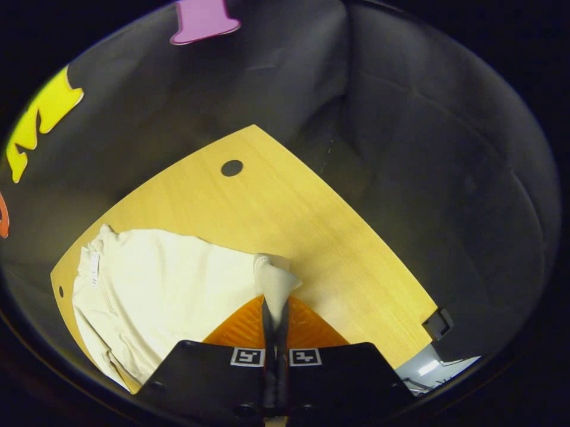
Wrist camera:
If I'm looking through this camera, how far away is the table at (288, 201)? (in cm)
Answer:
38.7 cm.
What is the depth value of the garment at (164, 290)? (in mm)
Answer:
282 mm.
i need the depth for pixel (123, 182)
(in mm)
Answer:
411 mm.
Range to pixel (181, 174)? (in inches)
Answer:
18.0 in.
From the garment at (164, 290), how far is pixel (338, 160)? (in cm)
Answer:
89.3 cm.
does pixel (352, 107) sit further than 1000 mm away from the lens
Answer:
No.
